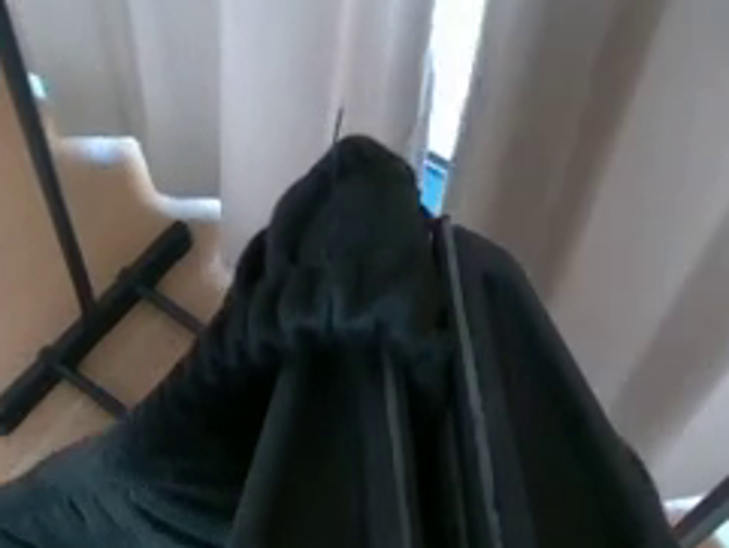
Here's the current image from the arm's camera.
the spot at x=77, y=398 depth from viewpoint: 4.4 ft
camera-to-spot at x=654, y=149 distance: 2.9 ft
Euclidean the spot at x=700, y=334–the spot at x=654, y=149: 0.8 ft
direct distance the spot at x=68, y=386–the spot at x=107, y=128: 1.4 ft
depth of the spot at x=101, y=25: 4.3 ft
lens-to-spot at x=700, y=334 distance: 3.3 ft
distance the spot at x=355, y=98 to the spot at x=77, y=398: 2.0 ft
